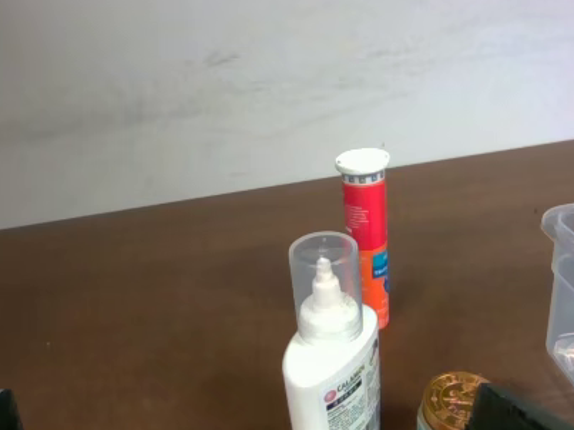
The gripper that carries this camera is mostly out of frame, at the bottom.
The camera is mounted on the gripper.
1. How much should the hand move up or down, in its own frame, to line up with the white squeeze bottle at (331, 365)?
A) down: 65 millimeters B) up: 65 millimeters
A)
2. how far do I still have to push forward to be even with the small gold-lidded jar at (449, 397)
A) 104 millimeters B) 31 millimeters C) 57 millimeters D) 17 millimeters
A)
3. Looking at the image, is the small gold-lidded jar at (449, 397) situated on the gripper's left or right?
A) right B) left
A)
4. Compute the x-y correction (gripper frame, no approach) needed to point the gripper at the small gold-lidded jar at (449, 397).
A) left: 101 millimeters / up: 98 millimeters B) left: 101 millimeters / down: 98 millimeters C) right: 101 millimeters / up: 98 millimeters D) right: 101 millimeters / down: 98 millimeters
D)
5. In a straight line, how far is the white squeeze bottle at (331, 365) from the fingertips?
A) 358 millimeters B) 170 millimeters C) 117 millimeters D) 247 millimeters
C)
